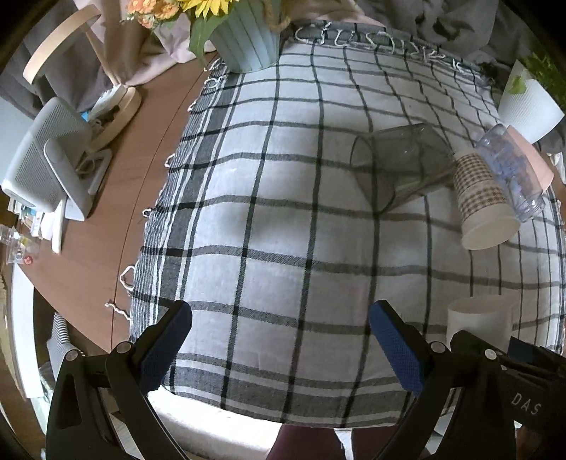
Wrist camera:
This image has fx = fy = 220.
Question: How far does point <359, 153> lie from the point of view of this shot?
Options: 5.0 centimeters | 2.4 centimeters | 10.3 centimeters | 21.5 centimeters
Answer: 21.5 centimeters

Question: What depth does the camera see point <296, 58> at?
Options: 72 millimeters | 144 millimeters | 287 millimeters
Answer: 287 millimeters

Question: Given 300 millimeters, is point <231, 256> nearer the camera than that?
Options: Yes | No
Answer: Yes

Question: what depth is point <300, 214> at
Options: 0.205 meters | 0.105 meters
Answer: 0.205 meters

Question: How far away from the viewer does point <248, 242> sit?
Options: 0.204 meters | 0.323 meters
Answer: 0.204 meters

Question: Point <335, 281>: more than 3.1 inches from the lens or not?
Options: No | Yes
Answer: Yes

